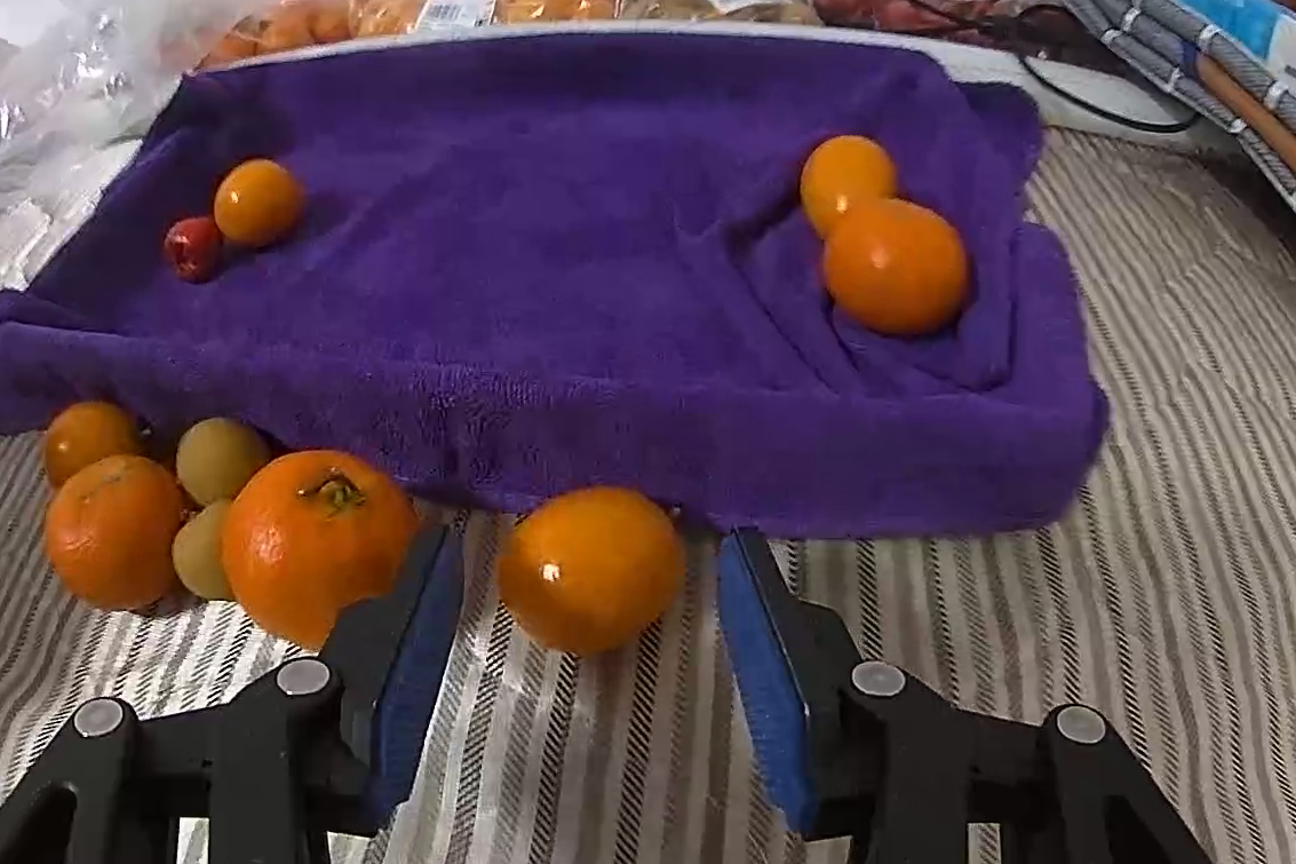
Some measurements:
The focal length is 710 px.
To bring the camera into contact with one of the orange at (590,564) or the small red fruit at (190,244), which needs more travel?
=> the small red fruit
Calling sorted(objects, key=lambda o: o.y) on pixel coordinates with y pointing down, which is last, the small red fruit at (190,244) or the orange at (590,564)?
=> the orange
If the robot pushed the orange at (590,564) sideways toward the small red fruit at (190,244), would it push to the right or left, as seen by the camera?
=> left
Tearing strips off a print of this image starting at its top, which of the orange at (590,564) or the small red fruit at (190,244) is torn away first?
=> the small red fruit
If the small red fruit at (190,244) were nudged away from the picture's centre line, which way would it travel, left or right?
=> left
